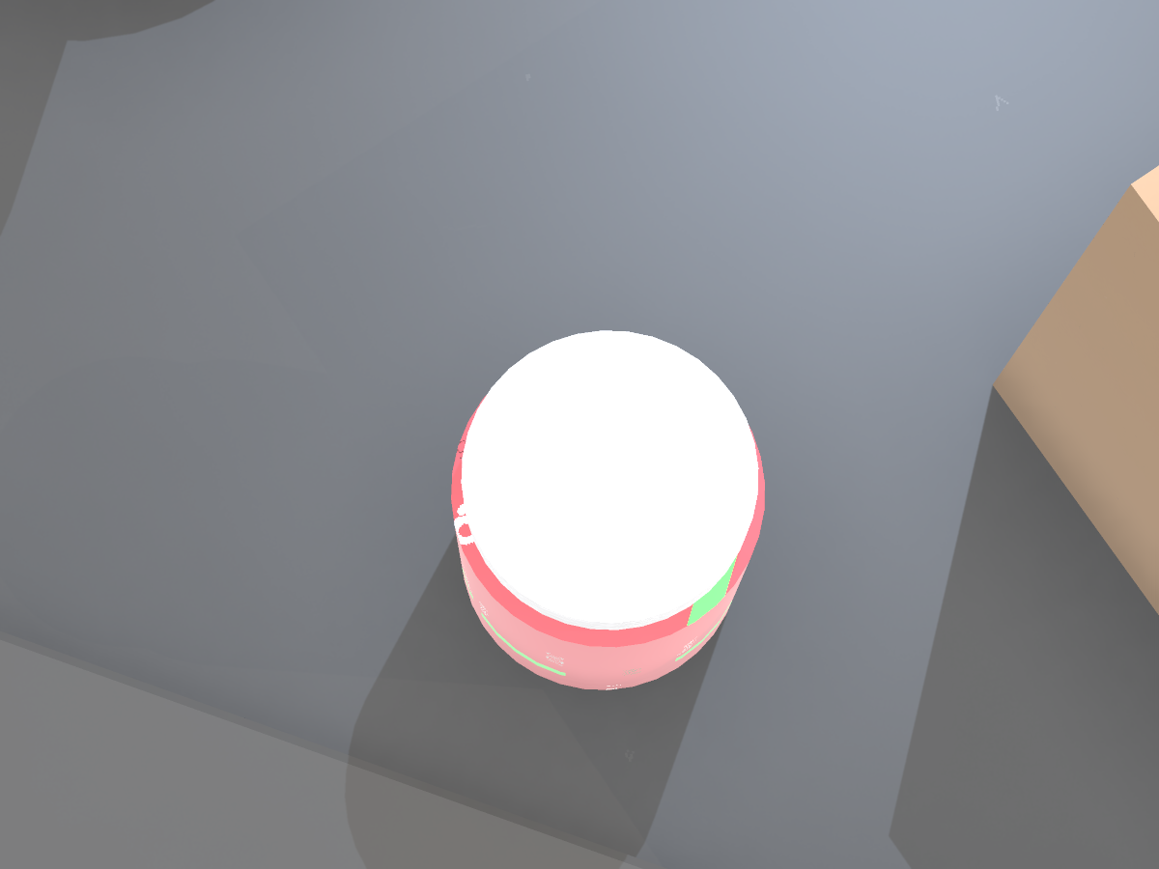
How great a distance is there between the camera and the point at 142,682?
68.0cm

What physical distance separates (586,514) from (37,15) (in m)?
0.219

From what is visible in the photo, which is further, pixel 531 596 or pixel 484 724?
pixel 484 724

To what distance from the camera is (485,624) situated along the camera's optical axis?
67.8cm

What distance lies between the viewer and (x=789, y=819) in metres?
0.685

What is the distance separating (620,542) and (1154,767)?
6.58 inches

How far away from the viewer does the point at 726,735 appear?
68.9 centimetres

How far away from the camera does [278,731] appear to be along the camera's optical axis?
678 millimetres

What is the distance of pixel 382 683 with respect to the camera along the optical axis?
0.690 meters

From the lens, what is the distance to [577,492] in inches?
23.42

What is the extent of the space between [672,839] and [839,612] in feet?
0.216

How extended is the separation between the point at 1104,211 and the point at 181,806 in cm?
26.1

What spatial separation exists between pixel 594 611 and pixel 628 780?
10.6 cm

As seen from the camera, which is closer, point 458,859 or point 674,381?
point 674,381

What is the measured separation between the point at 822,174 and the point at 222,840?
21.3 centimetres

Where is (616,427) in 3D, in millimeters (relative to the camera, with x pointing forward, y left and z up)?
(598, -7, 1)

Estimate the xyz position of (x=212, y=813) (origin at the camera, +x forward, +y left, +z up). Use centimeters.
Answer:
(67.2, 8.3, -8.6)

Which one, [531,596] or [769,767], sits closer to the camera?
[531,596]

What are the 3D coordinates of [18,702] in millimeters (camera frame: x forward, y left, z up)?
(676, 128, -61)

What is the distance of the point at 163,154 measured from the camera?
0.715m

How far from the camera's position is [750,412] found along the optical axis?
70.4 cm
